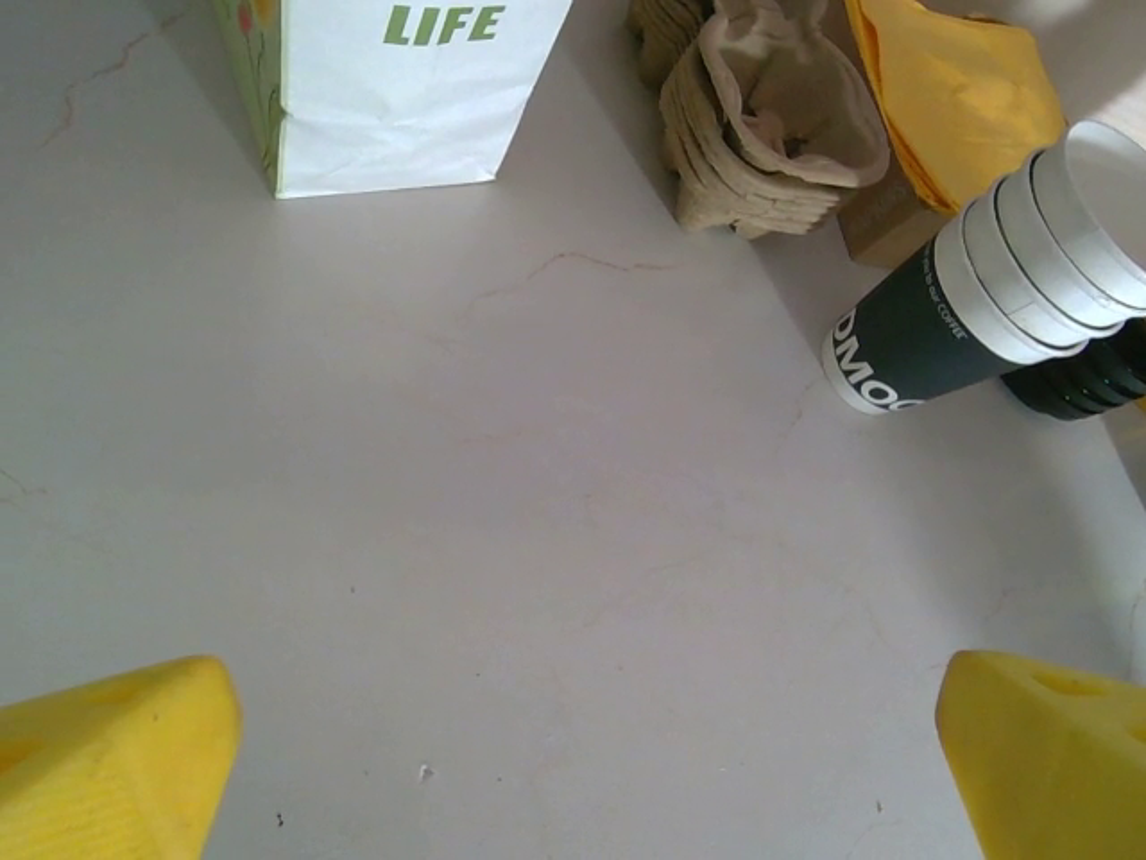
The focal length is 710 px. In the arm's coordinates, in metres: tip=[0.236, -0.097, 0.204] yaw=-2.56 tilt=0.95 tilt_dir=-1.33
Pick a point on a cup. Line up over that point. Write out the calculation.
Cup: at (1087, 178)
Going straight down, the gripper lands at: (362, 728)
Offset right in the picture ≈ 0.237 m
Offset up in the picture ≈ 0.202 m
Picture right, in the arm's axes = (cos(yaw), sin(yaw)) = (cos(-2.56), sin(-2.56)) = (-0.836, -0.549)
Picture up, in the arm's axes = (-sin(yaw), cos(yaw)) = (0.549, -0.836)
Move = offset right × picture right + offset up × picture up = 0.237 × (-0.836, -0.549) + 0.202 × (0.549, -0.836) = (-0.087, -0.299) m
Goal = tip + move = (0.236, -0.097) + (-0.087, -0.299) = (0.149, -0.396) m
Length of the move = √((-0.087)² + (-0.299)²) = 0.311 m
Lined up already (within 0.02 m)? 0.311 ≥ 0.02, so no
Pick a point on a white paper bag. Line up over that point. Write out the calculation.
White paper bag: at (367, 94)
Going straight down, the gripper lands at: (362, 728)
Offset right in the picture ≈ -0.036 m
Offset up in the picture ≈ 0.224 m
Picture right, in the arm's axes = (cos(yaw), sin(yaw)) = (cos(-2.56), sin(-2.56)) = (-0.836, -0.549)
Picture up, in the arm's axes = (-sin(yaw), cos(yaw)) = (0.549, -0.836)
Move = offset right × picture right + offset up × picture up = -0.036 × (-0.836, -0.549) + 0.224 × (0.549, -0.836) = (0.153, -0.167) m
Goal = tip + move = (0.236, -0.097) + (0.153, -0.167) = (0.389, -0.264) m
Length of the move = √(0.153² + (-0.167)²) = 0.226 m
Lined up already (within 0.02 m)? 0.226 ≥ 0.02, so no
